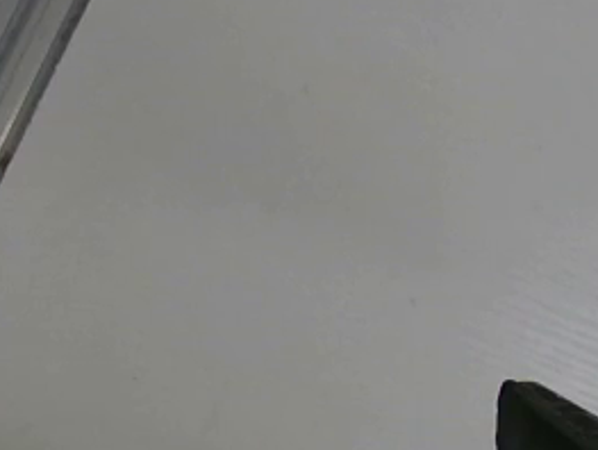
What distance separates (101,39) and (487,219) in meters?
0.181

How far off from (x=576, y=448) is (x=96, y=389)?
27.3 centimetres

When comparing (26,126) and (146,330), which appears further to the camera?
(26,126)

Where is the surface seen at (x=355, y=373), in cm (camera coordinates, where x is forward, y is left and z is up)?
(35.1, -2.2, -5.9)

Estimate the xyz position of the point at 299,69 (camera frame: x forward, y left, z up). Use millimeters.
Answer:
(382, 0, 65)

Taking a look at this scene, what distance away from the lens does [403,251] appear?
36.2 cm

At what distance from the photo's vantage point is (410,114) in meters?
0.375

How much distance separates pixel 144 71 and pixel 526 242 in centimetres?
17.4

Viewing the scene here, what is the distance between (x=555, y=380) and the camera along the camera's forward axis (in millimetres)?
348

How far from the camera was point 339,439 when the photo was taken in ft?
1.131

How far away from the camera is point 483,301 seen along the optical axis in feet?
1.168

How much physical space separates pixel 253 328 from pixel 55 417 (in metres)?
0.087

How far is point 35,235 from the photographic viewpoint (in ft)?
1.209

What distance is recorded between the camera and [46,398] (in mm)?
352

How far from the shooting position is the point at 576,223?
1.188ft

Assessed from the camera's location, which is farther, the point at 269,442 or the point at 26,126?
the point at 26,126

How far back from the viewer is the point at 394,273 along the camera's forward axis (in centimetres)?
36.0

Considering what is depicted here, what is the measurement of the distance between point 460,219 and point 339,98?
0.233 feet

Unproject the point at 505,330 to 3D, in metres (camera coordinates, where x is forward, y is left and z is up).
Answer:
(0.353, -0.082, -0.042)

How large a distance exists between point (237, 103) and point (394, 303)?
10.7 centimetres

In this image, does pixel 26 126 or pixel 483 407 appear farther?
pixel 26 126
